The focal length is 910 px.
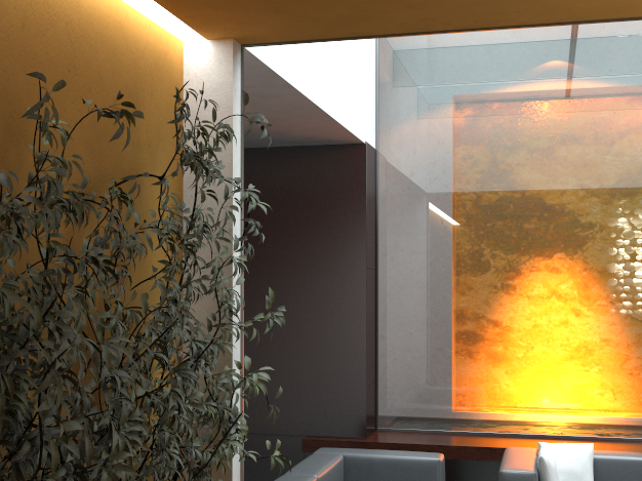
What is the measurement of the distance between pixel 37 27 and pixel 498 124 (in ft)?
16.9

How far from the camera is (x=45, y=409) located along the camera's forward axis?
2.12m

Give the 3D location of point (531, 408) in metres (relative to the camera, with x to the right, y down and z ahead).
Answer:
(1.74, 1.39, 7.46)

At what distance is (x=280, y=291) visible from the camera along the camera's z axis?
753cm

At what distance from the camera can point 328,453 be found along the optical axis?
6313 mm

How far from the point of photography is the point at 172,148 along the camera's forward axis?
4239 millimetres

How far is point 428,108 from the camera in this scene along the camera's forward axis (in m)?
7.79

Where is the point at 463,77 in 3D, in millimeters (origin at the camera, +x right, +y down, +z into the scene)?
(1194, -1367, 7735)

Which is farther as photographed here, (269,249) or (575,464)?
(269,249)

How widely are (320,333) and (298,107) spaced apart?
2.20 metres

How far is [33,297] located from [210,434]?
1.52 m

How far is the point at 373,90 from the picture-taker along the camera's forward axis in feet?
25.7

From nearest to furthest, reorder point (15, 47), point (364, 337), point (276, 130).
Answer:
point (15, 47) < point (276, 130) < point (364, 337)

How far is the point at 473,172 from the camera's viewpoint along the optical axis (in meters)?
7.67

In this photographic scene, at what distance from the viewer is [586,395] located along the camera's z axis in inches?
290

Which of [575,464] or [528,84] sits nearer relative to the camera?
[575,464]

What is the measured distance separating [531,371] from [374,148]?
7.53 feet

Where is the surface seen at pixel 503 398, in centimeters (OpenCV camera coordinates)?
(151, 131, 751)

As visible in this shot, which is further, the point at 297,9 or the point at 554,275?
the point at 554,275

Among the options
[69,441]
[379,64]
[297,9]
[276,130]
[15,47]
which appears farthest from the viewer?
[379,64]

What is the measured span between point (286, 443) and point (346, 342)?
0.99 meters

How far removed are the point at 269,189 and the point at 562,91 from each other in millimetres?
2534

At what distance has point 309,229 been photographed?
749 centimetres
